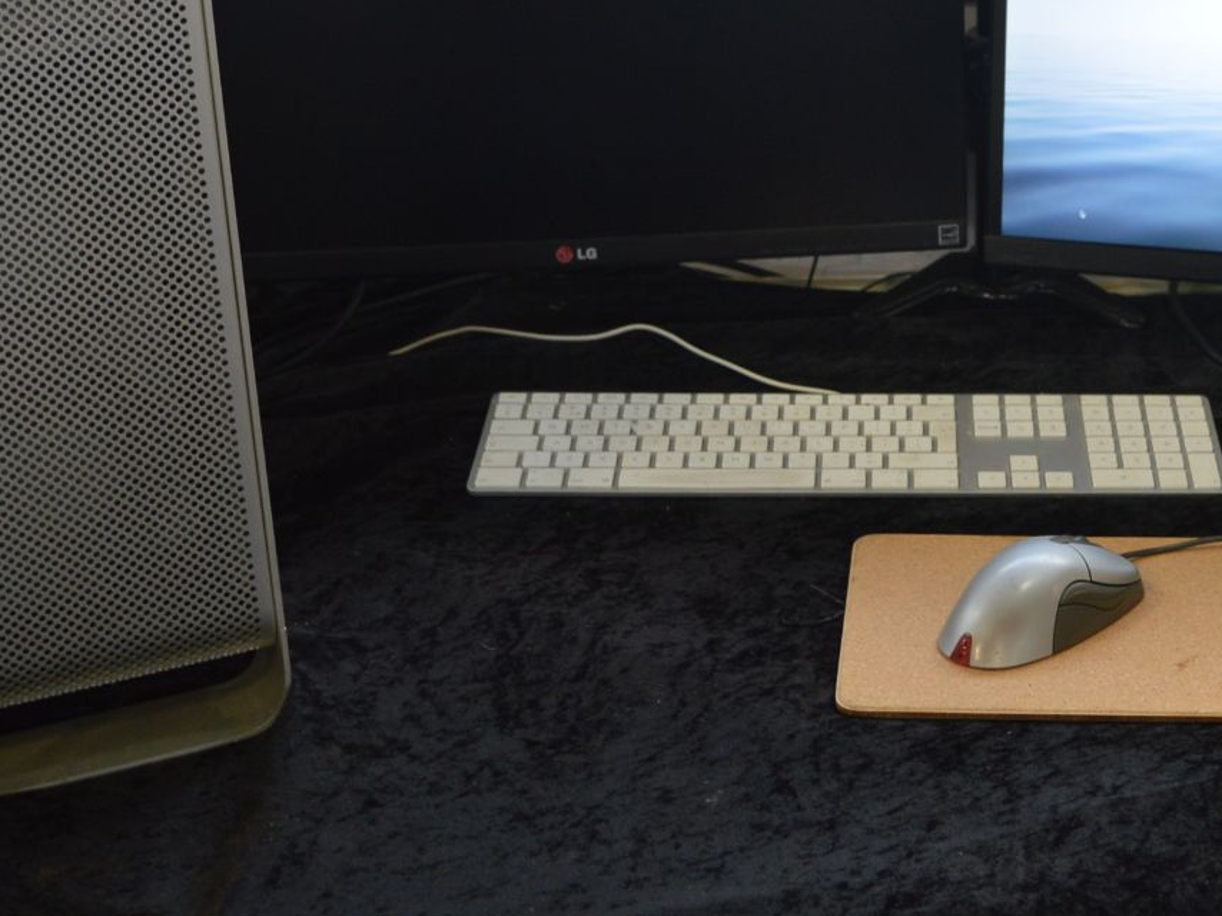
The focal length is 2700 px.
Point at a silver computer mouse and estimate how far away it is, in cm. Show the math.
Pixel: (1038, 603)
Edges: (942, 641), (1131, 564)
Span in pixels = √((1131 − 942)² + (641 − 564)²) = 204 px
Real span ≈ 10.6 cm
Depth = focal length × real span / span in pixels = 2700 × 10.6 / 204 = 140.3 cm
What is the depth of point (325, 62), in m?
1.60
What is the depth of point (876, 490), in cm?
153.6
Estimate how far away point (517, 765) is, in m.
1.32
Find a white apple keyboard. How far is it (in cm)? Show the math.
Pixel: (844, 447)
Edges: (477, 447), (1214, 447)
Span in pixels = 1214 − 477 = 737 px
Real span ≈ 42.9 cm
Depth = focal length × real span / span in pixels = 2700 × 42.9 / 737 = 157.2 cm
